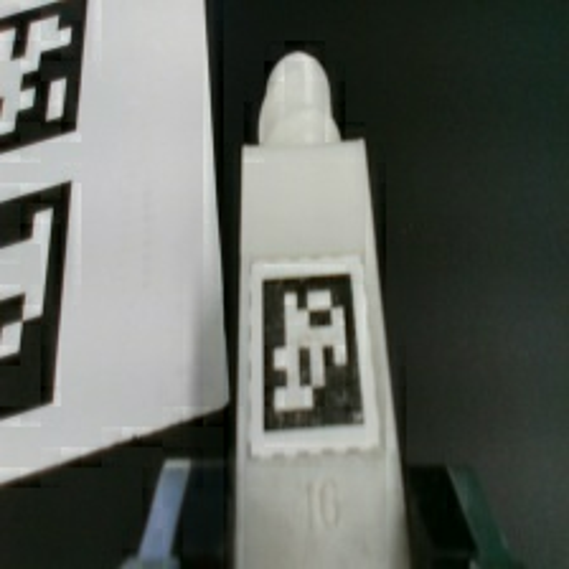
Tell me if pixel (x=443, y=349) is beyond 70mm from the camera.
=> yes
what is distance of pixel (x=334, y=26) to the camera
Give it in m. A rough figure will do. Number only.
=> 0.16
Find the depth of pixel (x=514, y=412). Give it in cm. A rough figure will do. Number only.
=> 11
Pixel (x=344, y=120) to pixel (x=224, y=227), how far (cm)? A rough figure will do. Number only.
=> 5
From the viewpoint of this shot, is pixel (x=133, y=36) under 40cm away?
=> yes
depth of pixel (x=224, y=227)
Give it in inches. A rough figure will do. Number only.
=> 5
